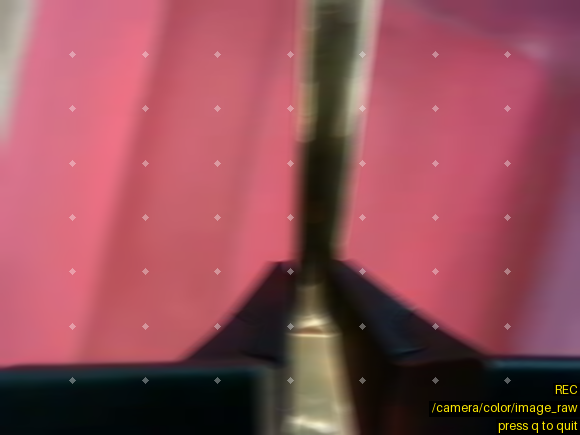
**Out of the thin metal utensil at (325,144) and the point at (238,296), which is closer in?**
the thin metal utensil at (325,144)

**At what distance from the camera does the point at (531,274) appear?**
about 16.9 cm

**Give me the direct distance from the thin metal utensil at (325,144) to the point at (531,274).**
about 13.4 cm

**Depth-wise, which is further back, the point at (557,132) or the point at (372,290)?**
the point at (557,132)

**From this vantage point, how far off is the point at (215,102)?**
about 15.0 cm

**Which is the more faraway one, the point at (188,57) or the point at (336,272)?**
the point at (188,57)

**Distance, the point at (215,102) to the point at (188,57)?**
about 1.9 cm

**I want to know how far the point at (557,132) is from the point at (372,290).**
about 13.5 cm

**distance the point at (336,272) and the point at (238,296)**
about 7.2 cm

